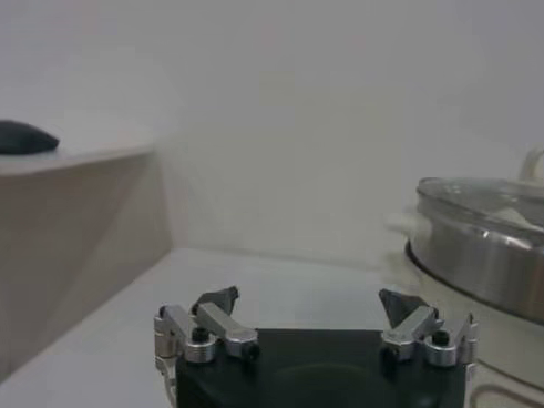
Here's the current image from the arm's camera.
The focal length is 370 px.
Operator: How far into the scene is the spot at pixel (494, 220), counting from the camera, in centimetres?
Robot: approximately 27.9 cm
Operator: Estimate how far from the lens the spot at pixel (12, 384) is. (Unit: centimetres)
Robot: approximately 40.6 cm
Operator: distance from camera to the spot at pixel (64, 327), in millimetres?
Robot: approximately 911 mm
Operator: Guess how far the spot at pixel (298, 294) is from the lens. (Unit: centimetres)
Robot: approximately 61.0 cm
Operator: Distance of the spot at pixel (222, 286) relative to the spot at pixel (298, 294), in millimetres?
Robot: approximately 129 mm
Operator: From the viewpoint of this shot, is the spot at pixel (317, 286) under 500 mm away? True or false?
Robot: false
